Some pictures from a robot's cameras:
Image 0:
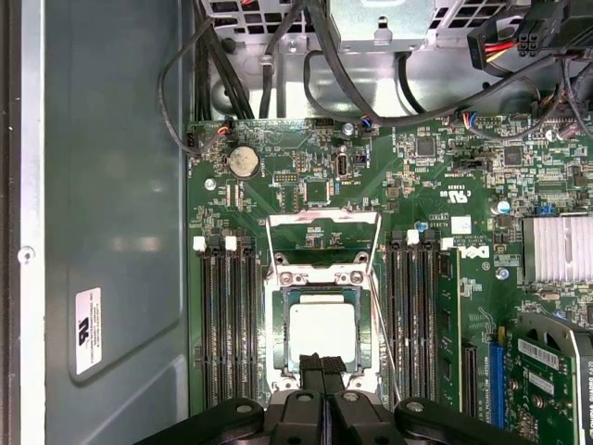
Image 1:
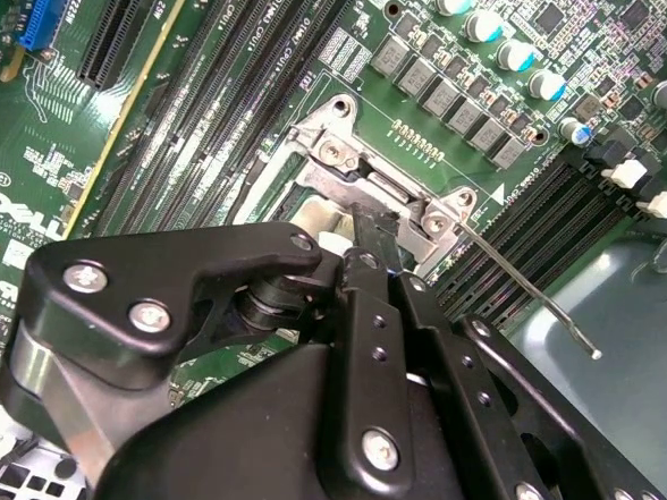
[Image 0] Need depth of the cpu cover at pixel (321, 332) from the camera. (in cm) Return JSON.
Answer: {"answer_cm": 23.8}
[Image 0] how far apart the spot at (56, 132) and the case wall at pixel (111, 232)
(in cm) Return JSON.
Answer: {"answer_cm": 5.0}
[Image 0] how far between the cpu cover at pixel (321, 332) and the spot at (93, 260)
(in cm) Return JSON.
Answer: {"answer_cm": 14.5}
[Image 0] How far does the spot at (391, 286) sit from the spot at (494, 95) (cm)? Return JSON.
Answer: {"answer_cm": 15.5}
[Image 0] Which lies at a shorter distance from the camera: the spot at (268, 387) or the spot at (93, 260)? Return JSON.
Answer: {"answer": "spot at (93, 260)"}
